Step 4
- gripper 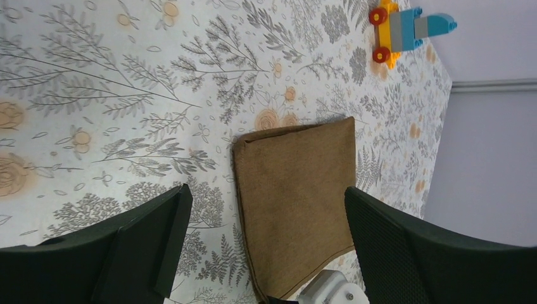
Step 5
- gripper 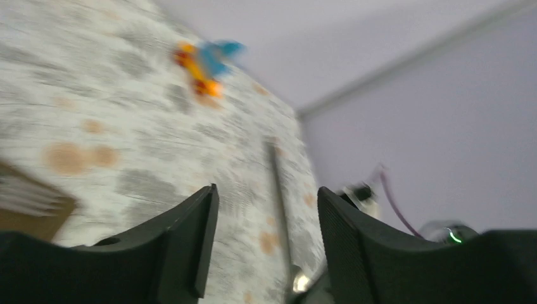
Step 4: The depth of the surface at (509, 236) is 73.9 centimetres.
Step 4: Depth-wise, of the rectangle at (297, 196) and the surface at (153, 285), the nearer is the surface at (153, 285).
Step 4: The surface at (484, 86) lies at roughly 83.3 centimetres from the camera.
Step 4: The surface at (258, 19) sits 30.2 centimetres from the camera.
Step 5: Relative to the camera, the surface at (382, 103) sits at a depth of 90.4 centimetres.
